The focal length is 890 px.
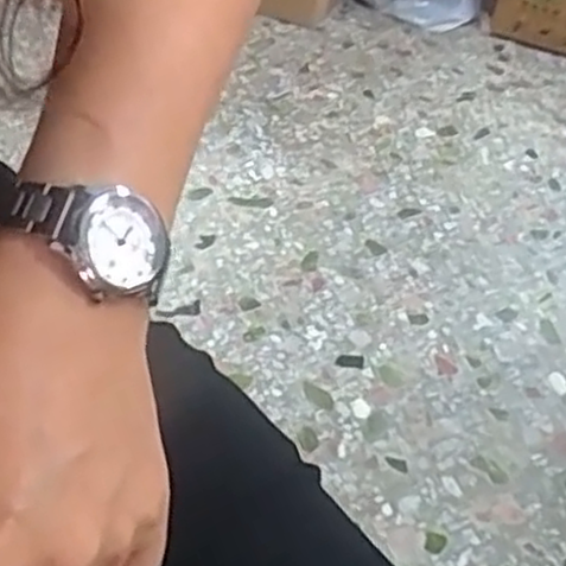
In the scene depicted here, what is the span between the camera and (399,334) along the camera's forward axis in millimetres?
1222

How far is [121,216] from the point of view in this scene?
254 mm

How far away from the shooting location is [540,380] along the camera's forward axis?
1.220 m

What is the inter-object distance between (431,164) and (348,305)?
1.262 ft

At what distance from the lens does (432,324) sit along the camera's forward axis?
125.2 cm

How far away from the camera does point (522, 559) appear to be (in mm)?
1025

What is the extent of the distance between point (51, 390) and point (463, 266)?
1.161m

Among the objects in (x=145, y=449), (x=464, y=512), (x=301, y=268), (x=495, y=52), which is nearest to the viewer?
(x=145, y=449)

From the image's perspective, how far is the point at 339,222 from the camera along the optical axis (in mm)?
1401

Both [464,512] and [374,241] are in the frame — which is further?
[374,241]

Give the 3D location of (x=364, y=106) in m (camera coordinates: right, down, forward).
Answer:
(0.152, -0.328, 1.645)

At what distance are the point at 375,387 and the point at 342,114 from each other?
63.4 cm

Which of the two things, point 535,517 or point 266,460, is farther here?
point 535,517

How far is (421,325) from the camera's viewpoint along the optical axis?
48.93 inches

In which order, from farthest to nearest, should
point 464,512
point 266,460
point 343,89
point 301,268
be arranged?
point 343,89 → point 301,268 → point 464,512 → point 266,460

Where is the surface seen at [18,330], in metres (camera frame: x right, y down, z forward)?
(-0.071, 0.013, 0.234)

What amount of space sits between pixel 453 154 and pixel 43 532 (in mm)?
1395

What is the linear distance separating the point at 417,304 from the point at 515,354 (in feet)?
0.478

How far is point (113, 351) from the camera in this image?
0.256 m

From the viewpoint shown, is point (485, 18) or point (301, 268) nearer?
point (301, 268)

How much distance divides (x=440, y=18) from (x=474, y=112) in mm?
334

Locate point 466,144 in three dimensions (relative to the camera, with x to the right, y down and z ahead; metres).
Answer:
(0.323, -0.246, 1.583)

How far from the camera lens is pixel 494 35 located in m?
1.895
